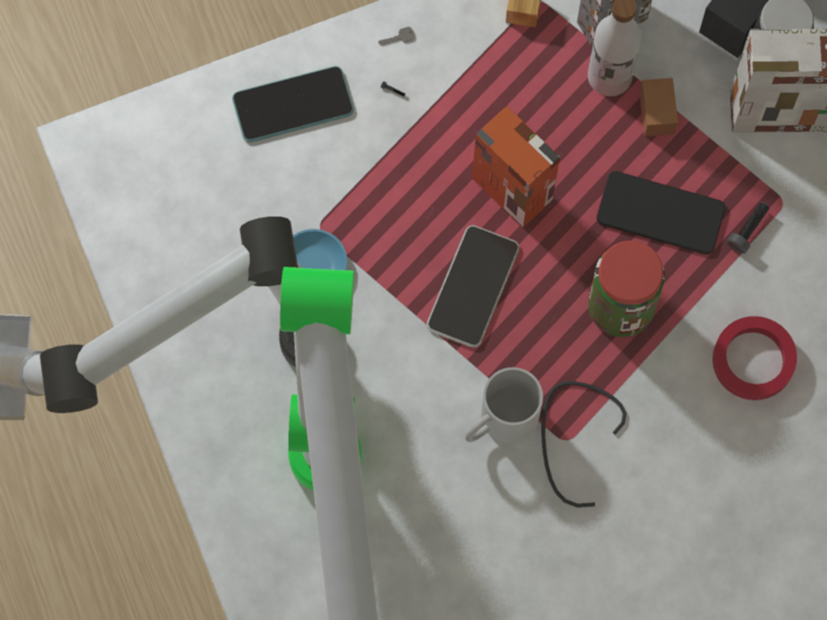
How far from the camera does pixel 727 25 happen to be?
135.83 inches

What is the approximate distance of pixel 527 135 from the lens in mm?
3303

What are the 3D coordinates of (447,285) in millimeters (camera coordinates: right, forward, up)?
(44, 3411, 32)

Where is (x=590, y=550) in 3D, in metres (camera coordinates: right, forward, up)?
(0.226, 3.319, -0.307)

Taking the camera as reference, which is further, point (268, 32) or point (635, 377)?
point (268, 32)

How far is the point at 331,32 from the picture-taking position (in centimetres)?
352.3

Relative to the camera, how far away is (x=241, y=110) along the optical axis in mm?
3481

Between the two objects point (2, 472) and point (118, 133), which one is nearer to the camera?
point (118, 133)

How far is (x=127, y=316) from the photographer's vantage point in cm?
340.5

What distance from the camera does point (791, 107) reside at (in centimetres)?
339.9

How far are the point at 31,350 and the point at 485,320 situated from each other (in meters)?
0.630

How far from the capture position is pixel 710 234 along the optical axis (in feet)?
11.268

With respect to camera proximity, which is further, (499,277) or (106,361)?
(499,277)

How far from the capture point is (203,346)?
3393 millimetres

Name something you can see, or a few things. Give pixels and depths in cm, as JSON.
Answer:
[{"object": "key", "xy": [401, 36], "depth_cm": 351.8}, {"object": "box", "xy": [514, 166], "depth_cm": 329.0}]

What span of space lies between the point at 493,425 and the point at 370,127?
0.459 m

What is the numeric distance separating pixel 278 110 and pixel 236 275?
53.7 centimetres

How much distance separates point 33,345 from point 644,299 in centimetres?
142.6
